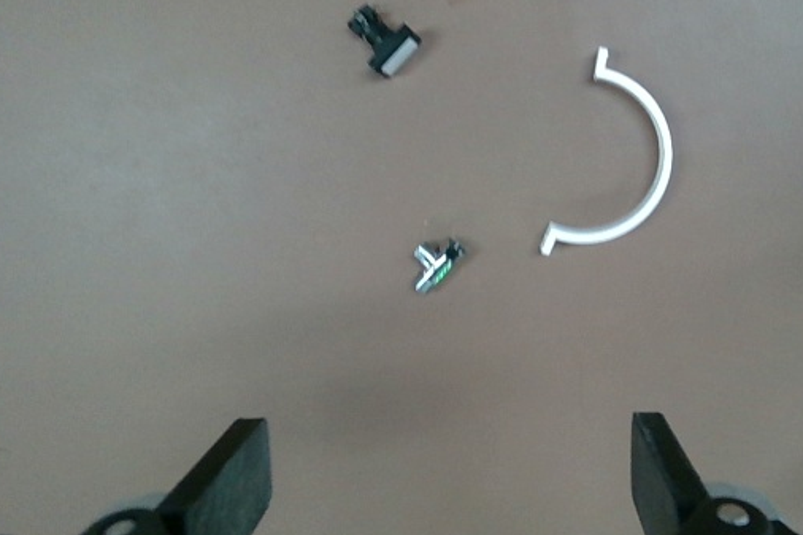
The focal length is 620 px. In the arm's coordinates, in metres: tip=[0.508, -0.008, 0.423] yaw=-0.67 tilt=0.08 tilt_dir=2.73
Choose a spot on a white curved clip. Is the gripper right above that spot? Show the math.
White curved clip: pixel (559, 234)
Where the gripper would land: (515, 214)
Error right in the image ≈ 0.040 m
Error up in the image ≈ -0.017 m
Image right, in the arm's axes = (cos(yaw), sin(yaw)) = (cos(-0.67), sin(-0.67)) = (0.784, -0.621)
Image up, in the arm's axes = (-sin(yaw), cos(yaw)) = (0.621, 0.784)
Move = error right × image right + error up × image up = 0.040 × (0.784, -0.621) + (-0.017) × (0.621, 0.784) = (0.021, -0.038) m
New position = tip + move = (0.508, -0.008) + (0.021, -0.038) = (0.529, -0.046) m
Distance to move = √(0.021² + (-0.038)²) = 0.043 m
Lined up (within 0.02 m)? 0.043 ≥ 0.02, so no
